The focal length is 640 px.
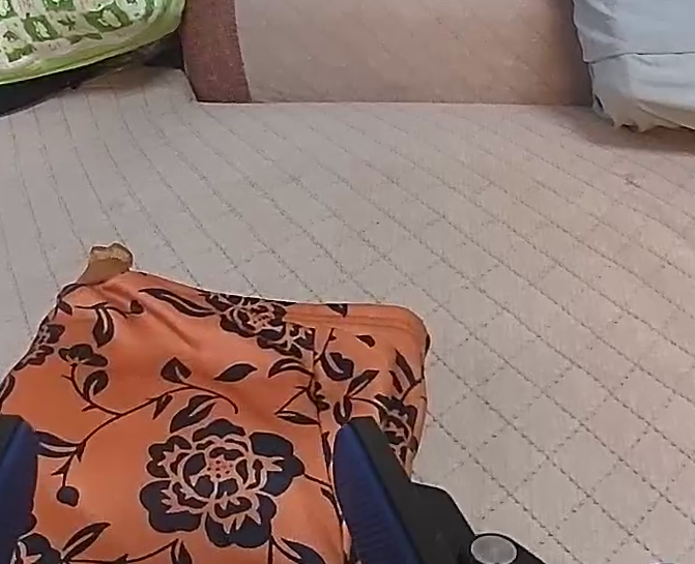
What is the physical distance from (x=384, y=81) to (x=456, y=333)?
39.0 centimetres

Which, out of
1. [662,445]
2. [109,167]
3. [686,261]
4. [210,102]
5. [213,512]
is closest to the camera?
[213,512]

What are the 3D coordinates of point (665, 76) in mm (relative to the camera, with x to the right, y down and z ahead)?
(300, -174, 508)

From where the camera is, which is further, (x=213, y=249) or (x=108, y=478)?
(x=213, y=249)

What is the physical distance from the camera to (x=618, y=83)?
529 millimetres

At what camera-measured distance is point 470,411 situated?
0.374 m

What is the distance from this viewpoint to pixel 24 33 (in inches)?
25.16

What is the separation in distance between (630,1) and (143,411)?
1.737 feet

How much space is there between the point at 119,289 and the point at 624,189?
1.407ft

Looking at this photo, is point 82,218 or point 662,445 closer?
point 662,445

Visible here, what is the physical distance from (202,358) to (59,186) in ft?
1.163

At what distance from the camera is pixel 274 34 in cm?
71.1

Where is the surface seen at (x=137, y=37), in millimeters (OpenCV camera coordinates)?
(-239, -292, 687)

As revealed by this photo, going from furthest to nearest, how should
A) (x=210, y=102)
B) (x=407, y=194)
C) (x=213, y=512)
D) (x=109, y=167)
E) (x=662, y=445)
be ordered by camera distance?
1. (x=210, y=102)
2. (x=109, y=167)
3. (x=407, y=194)
4. (x=662, y=445)
5. (x=213, y=512)

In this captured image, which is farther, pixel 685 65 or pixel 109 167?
pixel 109 167

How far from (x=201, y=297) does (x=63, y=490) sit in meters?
0.157

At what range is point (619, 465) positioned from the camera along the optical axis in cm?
33.1

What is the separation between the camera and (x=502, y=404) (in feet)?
1.235

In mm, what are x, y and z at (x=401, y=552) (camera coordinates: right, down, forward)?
(10, 41, 92)

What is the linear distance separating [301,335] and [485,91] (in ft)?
1.457

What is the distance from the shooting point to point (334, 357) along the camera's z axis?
13.84 inches

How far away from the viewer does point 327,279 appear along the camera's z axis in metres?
0.473

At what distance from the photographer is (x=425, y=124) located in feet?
2.108
